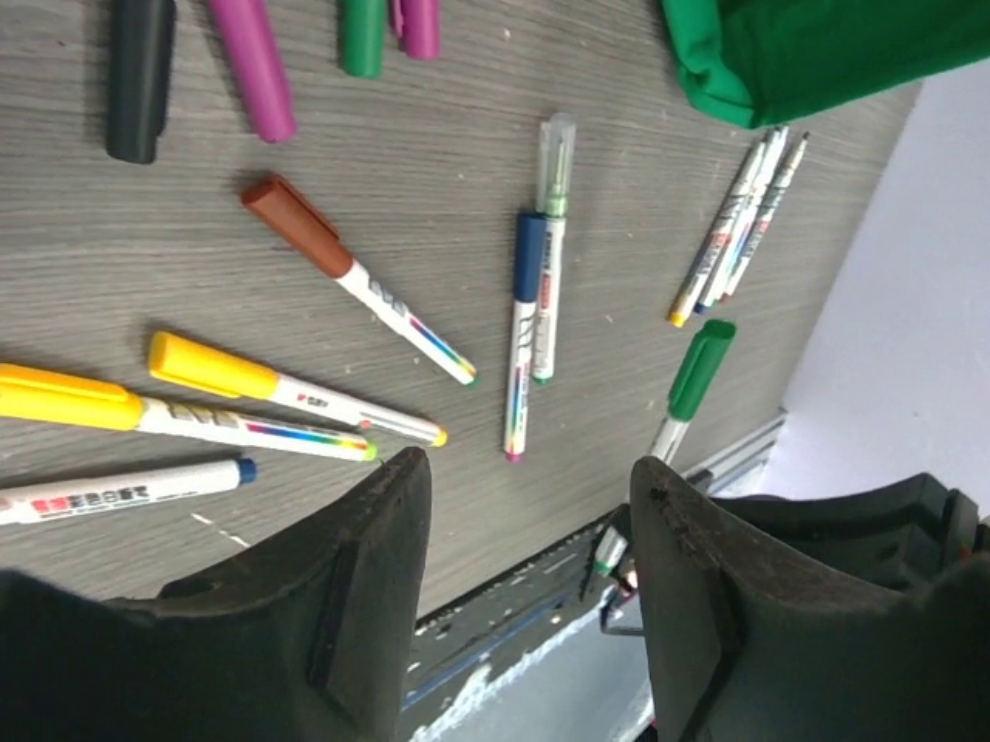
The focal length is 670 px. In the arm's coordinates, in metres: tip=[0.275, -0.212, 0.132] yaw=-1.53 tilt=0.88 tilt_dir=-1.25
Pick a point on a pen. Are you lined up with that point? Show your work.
Pen: pixel (271, 200)
Spot straight below the gripper: (251, 285)
Offset right in the image ≈ 0.007 m
Offset up in the image ≈ 0.030 m
Image right, in the arm's axes = (cos(yaw), sin(yaw)) = (cos(-1.53), sin(-1.53)) = (0.041, -0.999)
Image up, in the arm's axes = (-sin(yaw), cos(yaw)) = (0.999, 0.041)
Move = offset right × image right + offset up × image up = 0.007 × (0.041, -0.999) + 0.030 × (0.999, 0.041) = (0.030, -0.006) m
Goal = tip + move = (0.275, -0.212) + (0.030, -0.006) = (0.305, -0.218) m
Distance to move = √(0.030² + (-0.006)²) = 0.031 m
Lined up (within 0.02 m)? 0.031 ≥ 0.02, so no
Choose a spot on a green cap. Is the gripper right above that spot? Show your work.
Green cap: pixel (709, 347)
Spot straight below the gripper: (251, 285)
Offset right in the image ≈ 0.105 m
Offset up in the image ≈ -0.029 m
Image right, in the arm's axes = (cos(yaw), sin(yaw)) = (cos(-1.53), sin(-1.53)) = (0.041, -0.999)
Image up, in the arm's axes = (-sin(yaw), cos(yaw)) = (0.999, 0.041)
Move = offset right × image right + offset up × image up = 0.105 × (0.041, -0.999) + (-0.029) × (0.999, 0.041) = (-0.025, -0.106) m
Goal = tip + move = (0.275, -0.212) + (-0.025, -0.106) = (0.250, -0.318) m
Distance to move = √((-0.025)² + (-0.106)²) = 0.109 m
Lined up (within 0.02 m)? 0.109 ≥ 0.02, so no
